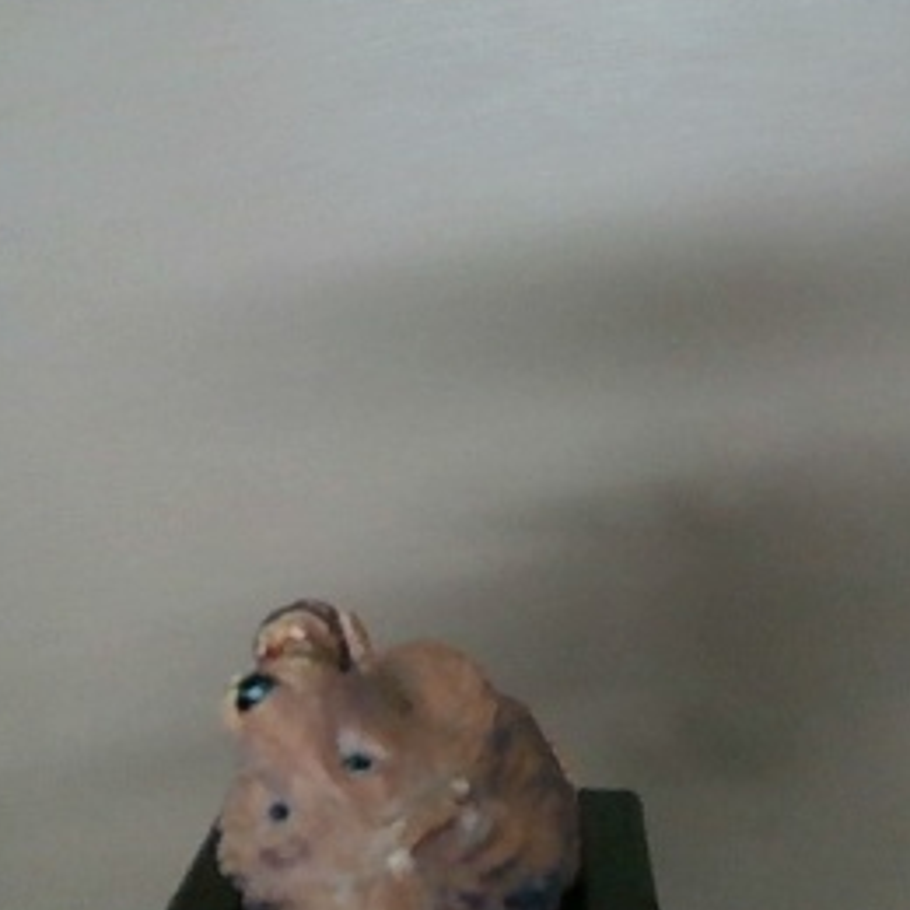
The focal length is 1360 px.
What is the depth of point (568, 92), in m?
0.286
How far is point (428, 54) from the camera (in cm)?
28.7
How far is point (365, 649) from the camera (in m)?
0.140
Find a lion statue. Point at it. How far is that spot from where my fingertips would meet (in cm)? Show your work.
Where the fingertips would meet: pixel (429, 867), depth ~ 16.4 cm
Lion statue: pixel (404, 827), depth ~ 12.3 cm
Forward = object depth - fingertip depth = 12.3 - 16.4 = -4.1 cm
Right of the fingertips ~ 0.0 cm
Down from the fingertips ~ -1.9 cm
Total distance = sqrt(forward**2 + right**2 + down**2) = sqrt((-4.1)**2 + 0.0**2 + (-1.9)**2) = 4.5 cm
